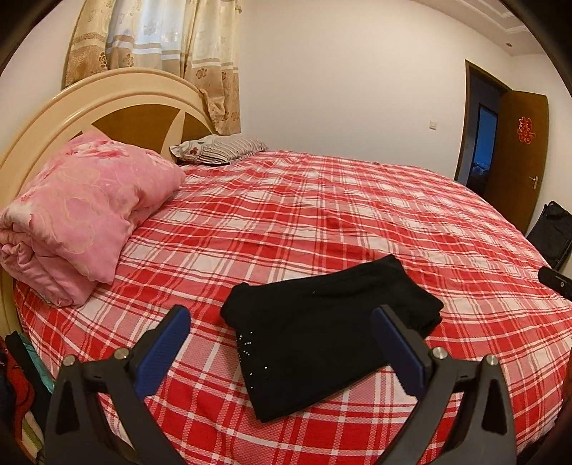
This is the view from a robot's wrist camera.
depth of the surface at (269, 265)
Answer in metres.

about 0.386 metres

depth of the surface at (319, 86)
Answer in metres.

about 1.749 metres

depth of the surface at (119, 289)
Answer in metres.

about 0.304 metres

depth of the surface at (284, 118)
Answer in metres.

about 1.987 metres

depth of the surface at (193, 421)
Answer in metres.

about 0.167 metres

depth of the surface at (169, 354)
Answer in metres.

about 0.081 metres

